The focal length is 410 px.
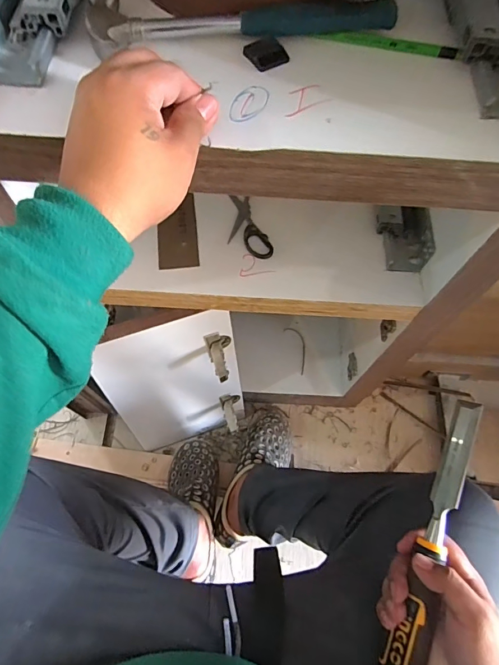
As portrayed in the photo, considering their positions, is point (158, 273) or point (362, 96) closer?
point (362, 96)

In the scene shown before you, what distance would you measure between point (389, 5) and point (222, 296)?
0.317m

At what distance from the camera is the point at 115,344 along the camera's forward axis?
0.591 metres

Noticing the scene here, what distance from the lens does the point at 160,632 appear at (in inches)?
15.57

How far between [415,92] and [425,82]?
16mm

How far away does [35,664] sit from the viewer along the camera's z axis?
0.371 metres

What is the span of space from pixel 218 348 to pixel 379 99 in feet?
1.420

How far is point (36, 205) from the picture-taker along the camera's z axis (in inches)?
8.69

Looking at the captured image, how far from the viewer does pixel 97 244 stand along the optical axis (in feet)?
0.757

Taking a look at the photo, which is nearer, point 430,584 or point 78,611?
point 430,584

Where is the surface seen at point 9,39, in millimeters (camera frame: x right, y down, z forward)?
(-193, -236, 328)

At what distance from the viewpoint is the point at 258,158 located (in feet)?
0.988

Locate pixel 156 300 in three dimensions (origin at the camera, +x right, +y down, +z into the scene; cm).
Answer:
(-11.6, -4.0, 50.7)

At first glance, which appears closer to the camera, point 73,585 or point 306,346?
point 73,585

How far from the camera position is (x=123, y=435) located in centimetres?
89.6

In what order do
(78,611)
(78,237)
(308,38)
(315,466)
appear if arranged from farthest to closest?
(315,466), (78,611), (308,38), (78,237)

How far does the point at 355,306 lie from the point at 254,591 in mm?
337

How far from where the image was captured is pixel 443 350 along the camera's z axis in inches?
33.34

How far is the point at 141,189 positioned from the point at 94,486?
525 millimetres

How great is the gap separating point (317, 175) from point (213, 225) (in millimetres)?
243

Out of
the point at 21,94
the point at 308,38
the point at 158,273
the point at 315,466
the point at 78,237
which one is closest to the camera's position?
the point at 78,237

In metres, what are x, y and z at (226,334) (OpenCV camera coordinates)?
(-0.037, 0.003, 0.665)

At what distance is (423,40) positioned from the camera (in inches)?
13.42
